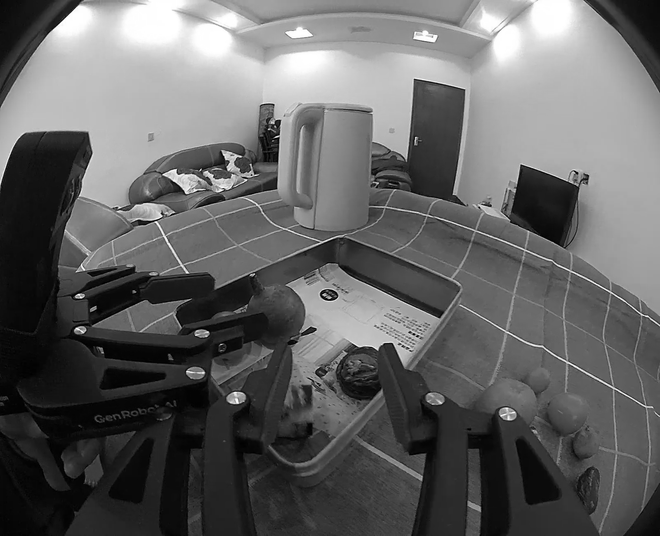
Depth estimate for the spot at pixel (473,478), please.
~10.4 centimeters
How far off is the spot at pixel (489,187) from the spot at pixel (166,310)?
~323.6 centimeters
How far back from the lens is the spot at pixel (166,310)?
~22.0 centimeters
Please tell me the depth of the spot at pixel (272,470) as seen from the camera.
~11.5 centimeters
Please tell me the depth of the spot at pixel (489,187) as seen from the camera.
~244.5 centimeters
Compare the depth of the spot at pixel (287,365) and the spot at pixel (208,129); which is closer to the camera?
The spot at pixel (287,365)
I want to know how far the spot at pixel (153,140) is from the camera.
~183.8 centimeters
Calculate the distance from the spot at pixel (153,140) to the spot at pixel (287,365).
~297.2 centimeters
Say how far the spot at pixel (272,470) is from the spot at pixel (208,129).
~362.2 centimeters
